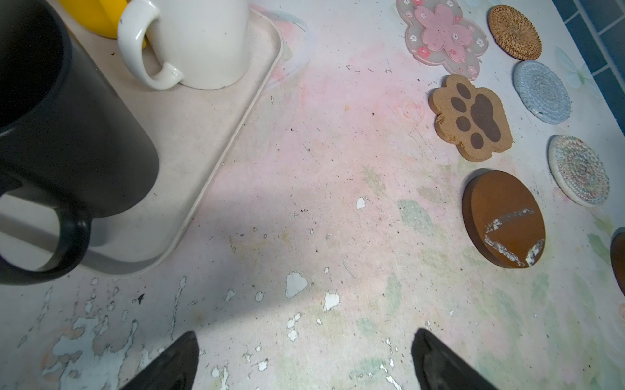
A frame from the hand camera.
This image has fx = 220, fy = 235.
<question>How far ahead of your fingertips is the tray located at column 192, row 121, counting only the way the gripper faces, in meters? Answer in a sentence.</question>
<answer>The approach-axis offset between the TCP and the tray located at column 192, row 121 is 0.147 meters.</answer>
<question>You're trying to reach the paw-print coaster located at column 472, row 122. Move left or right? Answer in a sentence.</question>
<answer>For alignment with the paw-print coaster located at column 472, row 122, the direction of travel is right.</answer>
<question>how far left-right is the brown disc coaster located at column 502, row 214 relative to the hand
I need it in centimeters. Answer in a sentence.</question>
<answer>In the left-right direction, the brown disc coaster located at column 502, row 214 is displaced from the claw by 22.9 centimeters right.</answer>
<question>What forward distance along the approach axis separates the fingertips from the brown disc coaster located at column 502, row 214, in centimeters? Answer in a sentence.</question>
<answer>The approach-axis offset between the TCP and the brown disc coaster located at column 502, row 214 is 16.1 centimeters.</answer>
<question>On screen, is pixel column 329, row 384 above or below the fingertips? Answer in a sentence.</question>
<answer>In the image, pixel column 329, row 384 is below the fingertips.</answer>
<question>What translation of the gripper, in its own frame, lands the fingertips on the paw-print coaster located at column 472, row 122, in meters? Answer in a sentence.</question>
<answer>In the end effector's own frame, reaching the paw-print coaster located at column 472, row 122 takes a move of 0.218 meters right, 0.052 meters up and 0.239 meters forward.</answer>
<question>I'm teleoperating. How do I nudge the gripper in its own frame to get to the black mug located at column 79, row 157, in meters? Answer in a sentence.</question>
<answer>The hand-frame displacement from the fingertips to the black mug located at column 79, row 157 is 0.112 meters left, 0.060 meters up and 0.045 meters forward.</answer>
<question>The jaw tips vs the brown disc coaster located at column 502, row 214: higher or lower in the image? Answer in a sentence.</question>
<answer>In the image, the jaw tips appear lower than the brown disc coaster located at column 502, row 214.</answer>
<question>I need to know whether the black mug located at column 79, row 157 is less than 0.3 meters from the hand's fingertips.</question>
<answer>yes</answer>
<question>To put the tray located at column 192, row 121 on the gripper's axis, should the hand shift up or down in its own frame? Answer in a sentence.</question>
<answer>For pointing at the tray located at column 192, row 121, the required vertical shift in gripper coordinates is up.</answer>
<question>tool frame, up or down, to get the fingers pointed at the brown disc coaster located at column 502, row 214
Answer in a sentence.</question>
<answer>In gripper coordinates, the vertical direction toward the brown disc coaster located at column 502, row 214 is down.</answer>
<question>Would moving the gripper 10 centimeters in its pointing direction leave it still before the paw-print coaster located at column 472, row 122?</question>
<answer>yes</answer>
